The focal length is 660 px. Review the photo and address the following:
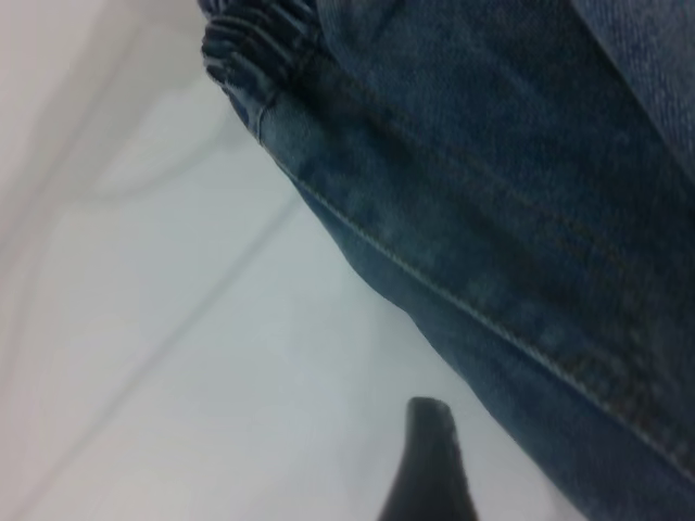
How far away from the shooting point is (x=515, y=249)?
7.22 inches

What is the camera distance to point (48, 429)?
30.7 centimetres

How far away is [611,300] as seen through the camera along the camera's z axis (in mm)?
173

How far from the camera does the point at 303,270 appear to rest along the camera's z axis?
254 mm

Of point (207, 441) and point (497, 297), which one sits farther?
point (207, 441)

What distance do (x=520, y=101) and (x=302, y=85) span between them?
0.076 meters

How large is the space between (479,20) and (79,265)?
0.713 feet

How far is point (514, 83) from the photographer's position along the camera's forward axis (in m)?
0.184

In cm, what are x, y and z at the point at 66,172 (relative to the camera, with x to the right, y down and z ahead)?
(-13.5, -4.7, 32.8)

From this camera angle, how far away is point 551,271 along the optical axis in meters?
0.179

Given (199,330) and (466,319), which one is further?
(199,330)

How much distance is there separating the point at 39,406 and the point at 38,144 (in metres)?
0.131

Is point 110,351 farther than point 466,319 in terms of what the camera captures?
Yes

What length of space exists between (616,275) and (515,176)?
0.122 ft

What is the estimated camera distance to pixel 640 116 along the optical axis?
0.560 ft

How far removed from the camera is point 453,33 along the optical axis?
19.3 cm

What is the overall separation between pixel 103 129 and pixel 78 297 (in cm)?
8.1

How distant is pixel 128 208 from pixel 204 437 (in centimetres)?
11.2

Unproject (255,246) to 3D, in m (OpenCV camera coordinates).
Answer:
(-0.035, -0.008, 0.267)

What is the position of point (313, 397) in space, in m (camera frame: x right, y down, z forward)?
(-0.010, 0.048, 0.242)

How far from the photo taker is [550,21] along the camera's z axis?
18.1 centimetres
